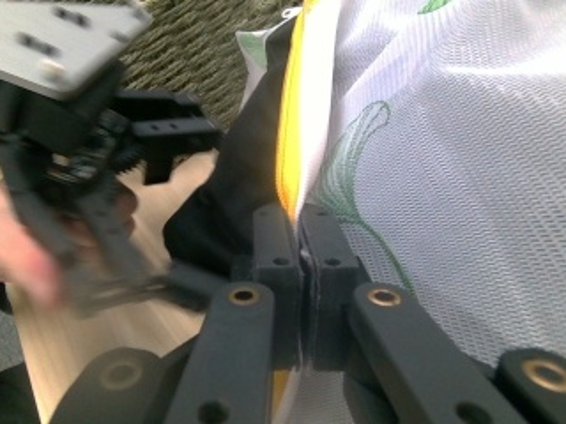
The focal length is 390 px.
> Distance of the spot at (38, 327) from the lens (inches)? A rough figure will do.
~10 inches.
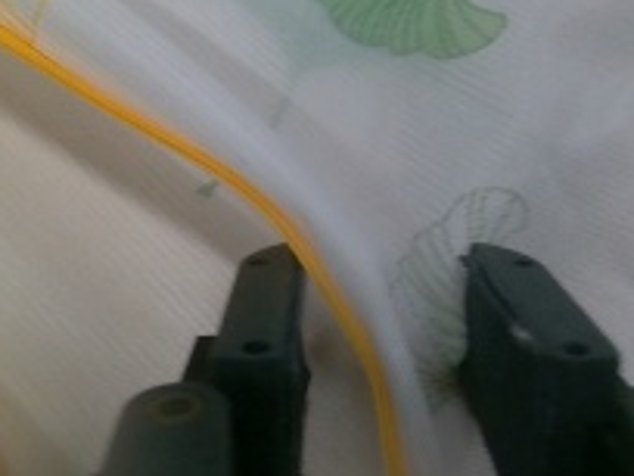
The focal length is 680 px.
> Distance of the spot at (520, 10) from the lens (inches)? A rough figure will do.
~5 inches.
